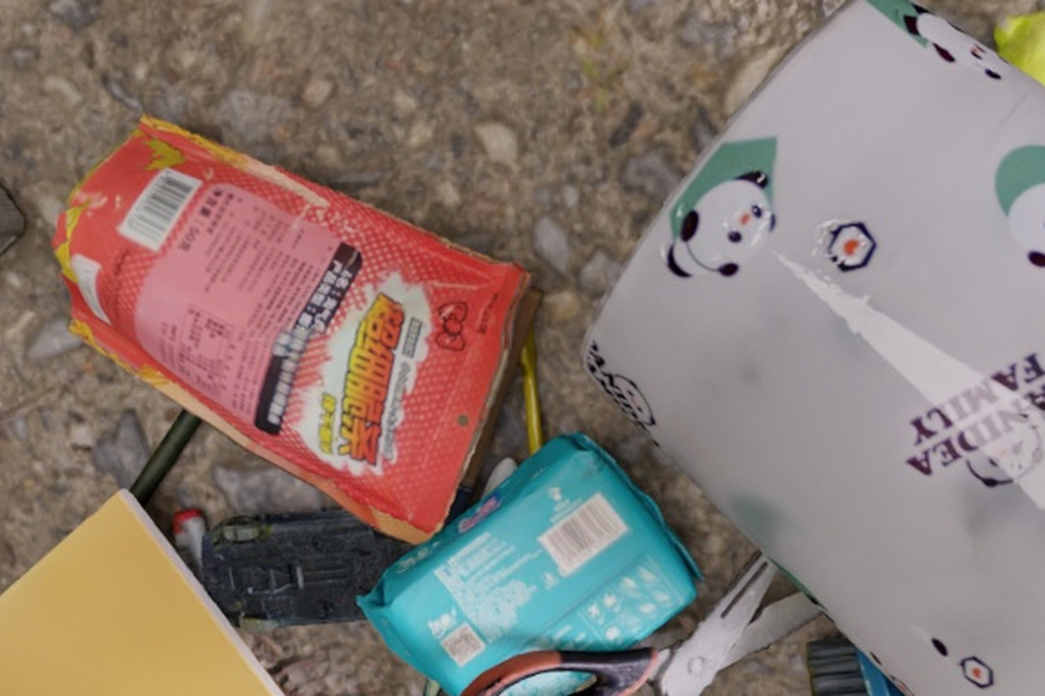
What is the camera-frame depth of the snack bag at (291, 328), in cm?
72.7
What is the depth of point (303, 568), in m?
0.768
